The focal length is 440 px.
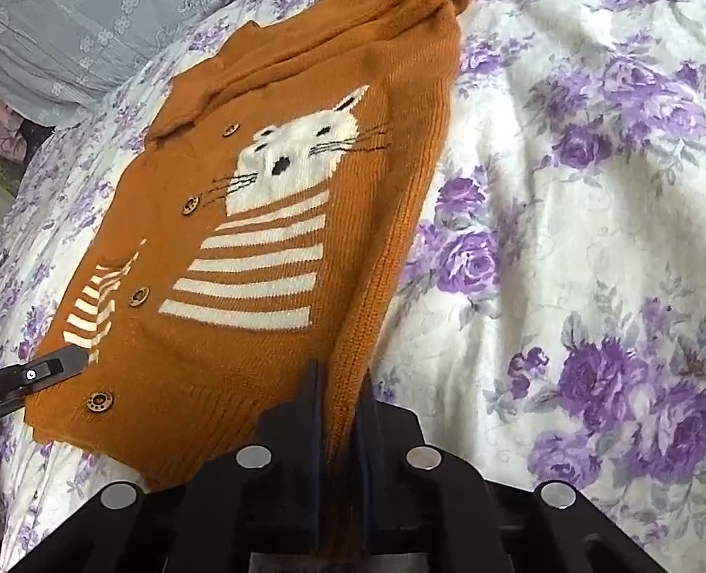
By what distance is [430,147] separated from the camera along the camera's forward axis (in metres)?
0.142

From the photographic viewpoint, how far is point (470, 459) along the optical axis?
9.2 centimetres

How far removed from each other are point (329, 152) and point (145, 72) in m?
0.650

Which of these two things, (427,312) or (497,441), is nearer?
(497,441)

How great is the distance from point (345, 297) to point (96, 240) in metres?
0.280

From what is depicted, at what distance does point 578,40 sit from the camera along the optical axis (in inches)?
5.59

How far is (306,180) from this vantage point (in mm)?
174

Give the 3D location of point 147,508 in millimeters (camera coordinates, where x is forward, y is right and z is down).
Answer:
(64, -36, 40)

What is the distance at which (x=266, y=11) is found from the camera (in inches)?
17.76

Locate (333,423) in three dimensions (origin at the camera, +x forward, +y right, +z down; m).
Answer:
(0.100, -0.004, 0.033)

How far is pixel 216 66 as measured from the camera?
38.7 centimetres

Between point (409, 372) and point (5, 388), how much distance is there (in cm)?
21.8

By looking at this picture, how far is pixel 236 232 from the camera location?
0.183m

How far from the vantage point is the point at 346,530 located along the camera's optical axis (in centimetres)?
9.3

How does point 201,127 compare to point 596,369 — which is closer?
point 596,369

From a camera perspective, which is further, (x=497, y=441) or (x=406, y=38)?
(x=406, y=38)

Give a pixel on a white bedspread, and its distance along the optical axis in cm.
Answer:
[651,206], 9.5 cm

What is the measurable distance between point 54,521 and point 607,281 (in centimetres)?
24.6
